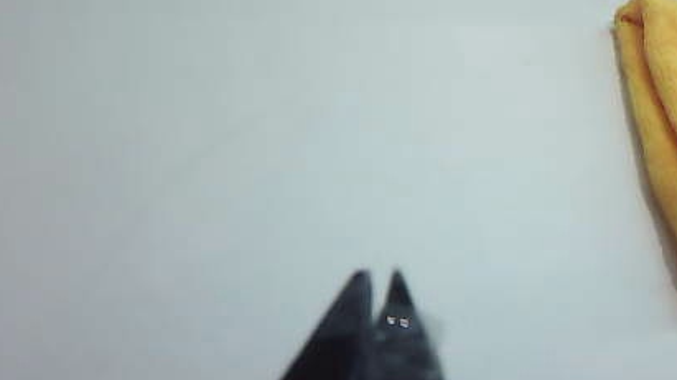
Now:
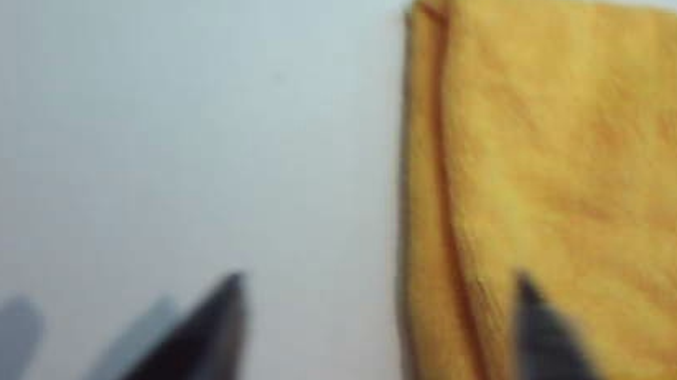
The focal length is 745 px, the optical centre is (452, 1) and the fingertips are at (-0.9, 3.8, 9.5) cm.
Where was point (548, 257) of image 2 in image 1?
out of view
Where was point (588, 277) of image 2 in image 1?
out of view
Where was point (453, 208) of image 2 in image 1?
[669, 111]
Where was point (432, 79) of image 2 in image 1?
[638, 54]
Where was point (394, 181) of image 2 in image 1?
[624, 119]
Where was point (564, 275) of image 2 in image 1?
out of view
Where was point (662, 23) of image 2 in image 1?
out of view
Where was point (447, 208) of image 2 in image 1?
[665, 114]
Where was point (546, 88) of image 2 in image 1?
out of view
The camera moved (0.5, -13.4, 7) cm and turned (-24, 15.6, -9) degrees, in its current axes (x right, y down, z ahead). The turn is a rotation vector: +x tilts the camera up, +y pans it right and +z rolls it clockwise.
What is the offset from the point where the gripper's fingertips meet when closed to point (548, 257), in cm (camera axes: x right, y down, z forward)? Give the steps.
In image 1: out of view, so can't triangulate
Depth by eye ≈ 22.4 cm
Right of the camera = (x - centre x) · depth / focal length = (548 - 452) · 22.4 / 745 = 2.9 cm
Down from the camera = (y - centre y) · depth / focal length = (257 - 1) · 22.4 / 745 = 7.7 cm
Offset = (right, down, depth) - fingertips = (2.9, 7.7, 22.4) - (-0.9, 3.8, 9.5) = (3.8, 3.9, 12.9) cm
Between the fingers? no
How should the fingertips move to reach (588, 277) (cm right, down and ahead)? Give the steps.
In image 1: out of view, so can't triangulate
Depth by eye ≈ 23.1 cm
Right of the camera = (x - centre x) · depth / focal length = (588 - 452) · 23.1 / 745 = 4.2 cm
Down from the camera = (y - centre y) · depth / focal length = (277 - 1) · 23.1 / 745 = 8.6 cm
Offset = (right, down, depth) - fingertips = (4.2, 8.6, 23.1) - (-0.9, 3.8, 9.5) = (5.1, 4.8, 13.6) cm
Between the fingers? no
